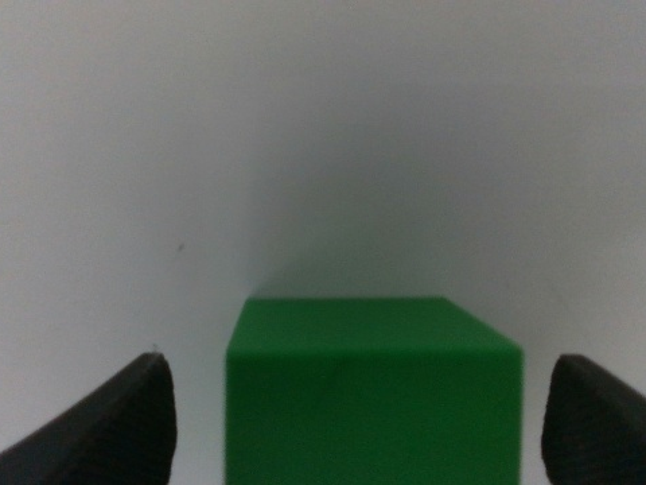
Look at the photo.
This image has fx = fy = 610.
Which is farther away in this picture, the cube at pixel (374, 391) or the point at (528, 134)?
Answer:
point at (528, 134)
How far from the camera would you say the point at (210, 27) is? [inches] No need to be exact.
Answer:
6
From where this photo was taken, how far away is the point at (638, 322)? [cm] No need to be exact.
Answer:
16
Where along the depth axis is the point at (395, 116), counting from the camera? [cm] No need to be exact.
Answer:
15
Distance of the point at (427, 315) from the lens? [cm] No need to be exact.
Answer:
15
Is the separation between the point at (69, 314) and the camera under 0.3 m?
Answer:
yep
